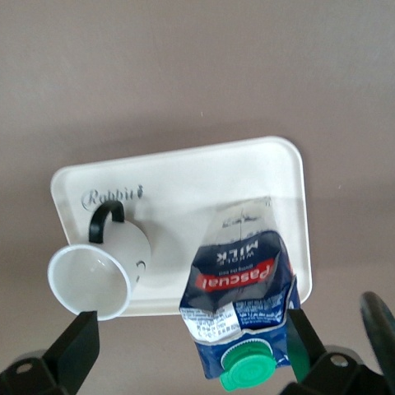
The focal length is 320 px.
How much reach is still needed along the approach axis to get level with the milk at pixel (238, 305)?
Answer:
2.0 centimetres.
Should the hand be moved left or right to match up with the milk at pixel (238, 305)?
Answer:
Right.
